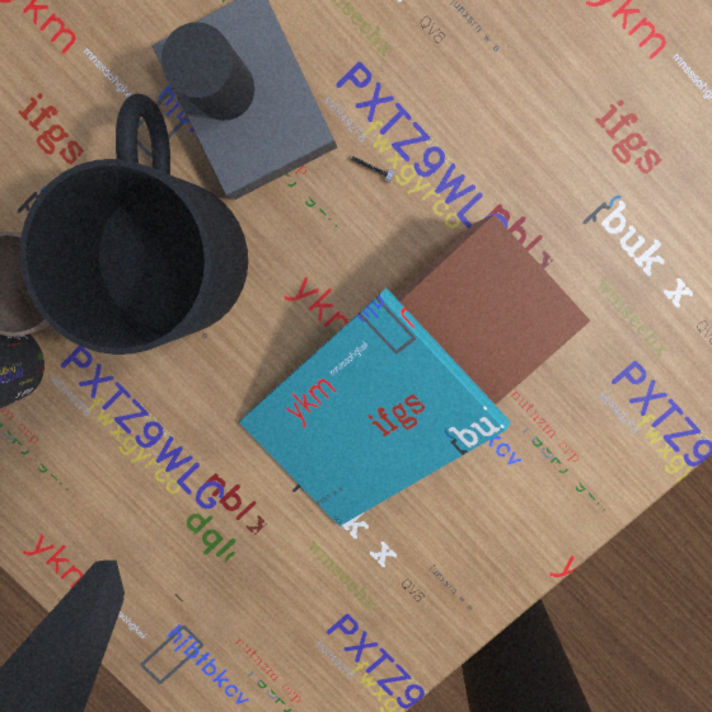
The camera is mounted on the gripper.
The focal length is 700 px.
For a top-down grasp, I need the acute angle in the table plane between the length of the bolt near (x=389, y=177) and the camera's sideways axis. 25°.
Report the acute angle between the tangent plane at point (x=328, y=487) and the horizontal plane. 33°.
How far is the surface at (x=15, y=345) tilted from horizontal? 88°.
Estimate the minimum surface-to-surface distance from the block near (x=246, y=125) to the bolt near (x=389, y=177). 1.0 centimetres.
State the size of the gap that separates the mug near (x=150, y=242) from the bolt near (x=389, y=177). 7.4 centimetres.
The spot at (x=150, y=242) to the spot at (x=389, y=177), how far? 14.4 centimetres.
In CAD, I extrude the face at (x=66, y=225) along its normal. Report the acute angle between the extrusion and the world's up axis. 90°.
